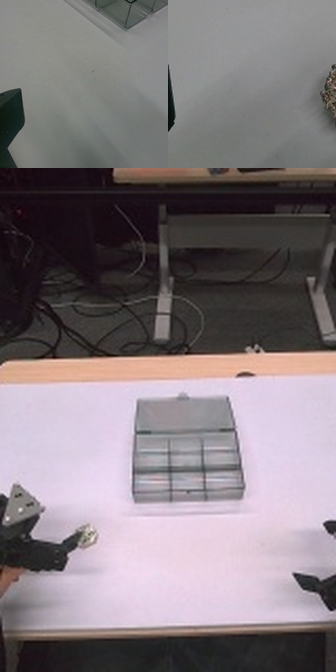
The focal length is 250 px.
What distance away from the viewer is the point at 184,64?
18.0cm

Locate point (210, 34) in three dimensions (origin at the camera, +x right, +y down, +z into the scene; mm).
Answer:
(-31, -38, 190)

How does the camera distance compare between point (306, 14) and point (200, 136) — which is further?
point (306, 14)

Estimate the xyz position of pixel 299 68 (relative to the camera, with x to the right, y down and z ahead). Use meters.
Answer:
(0.032, -0.011, 0.163)

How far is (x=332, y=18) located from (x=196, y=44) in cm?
10.4

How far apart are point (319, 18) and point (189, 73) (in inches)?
4.06

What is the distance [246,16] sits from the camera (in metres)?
0.192

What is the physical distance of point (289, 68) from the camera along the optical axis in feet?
0.539

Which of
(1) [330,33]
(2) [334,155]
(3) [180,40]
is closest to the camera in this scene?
(2) [334,155]

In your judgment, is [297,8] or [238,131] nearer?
[238,131]

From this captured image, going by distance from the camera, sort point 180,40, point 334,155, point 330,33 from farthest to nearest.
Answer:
1. point 180,40
2. point 330,33
3. point 334,155

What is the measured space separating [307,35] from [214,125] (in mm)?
89

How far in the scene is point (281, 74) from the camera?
16.3cm

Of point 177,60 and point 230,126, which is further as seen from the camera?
point 177,60

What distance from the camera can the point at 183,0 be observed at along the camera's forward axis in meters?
0.212

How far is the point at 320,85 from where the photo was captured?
155mm

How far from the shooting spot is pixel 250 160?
0.142 m

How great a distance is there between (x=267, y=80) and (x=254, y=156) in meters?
0.049

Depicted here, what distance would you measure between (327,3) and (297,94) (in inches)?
3.19

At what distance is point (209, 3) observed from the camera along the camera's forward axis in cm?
20.5

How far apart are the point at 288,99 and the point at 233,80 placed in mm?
39

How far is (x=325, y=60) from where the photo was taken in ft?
0.533

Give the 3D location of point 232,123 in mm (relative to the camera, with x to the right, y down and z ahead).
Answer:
(-11, 24, 154)
